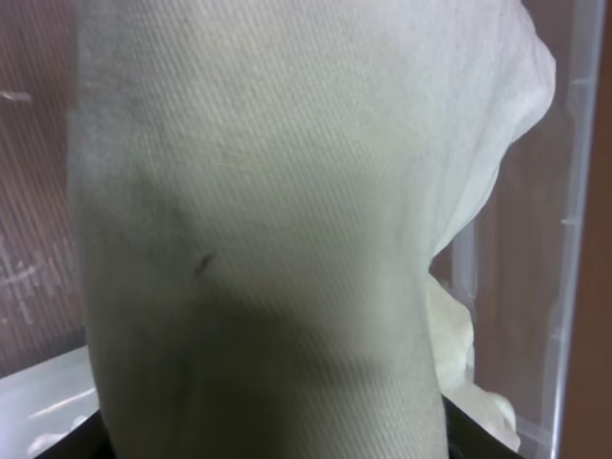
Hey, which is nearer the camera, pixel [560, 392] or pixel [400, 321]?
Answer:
pixel [400, 321]
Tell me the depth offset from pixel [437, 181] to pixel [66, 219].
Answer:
approximately 0.100 m
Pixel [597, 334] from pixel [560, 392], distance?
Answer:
approximately 0.072 m
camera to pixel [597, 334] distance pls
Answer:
approximately 0.321 m
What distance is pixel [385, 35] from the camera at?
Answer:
approximately 0.065 m
